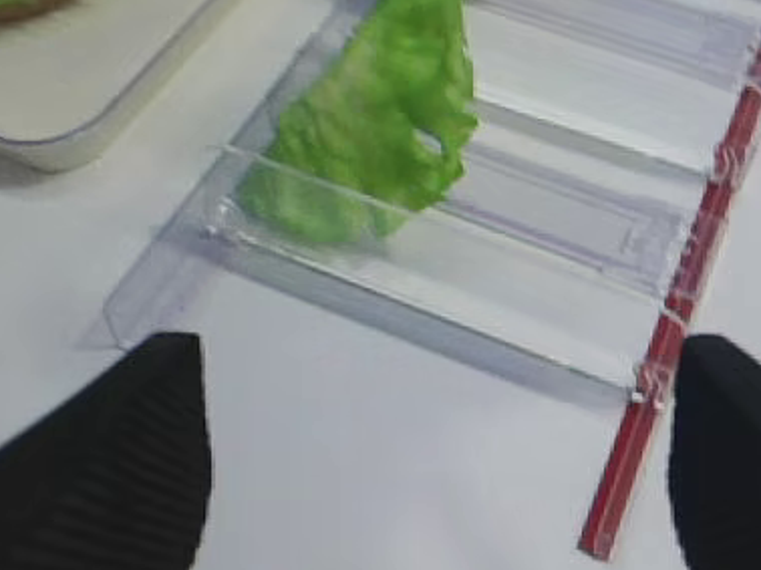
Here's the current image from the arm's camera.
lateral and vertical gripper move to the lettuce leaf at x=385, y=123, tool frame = 0.019 meters to the left, then 0.037 meters down.
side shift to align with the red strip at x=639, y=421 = 0.066 meters to the right.
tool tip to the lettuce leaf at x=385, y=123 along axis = 0.213 meters.
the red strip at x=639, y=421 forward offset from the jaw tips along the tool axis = 0.170 meters.
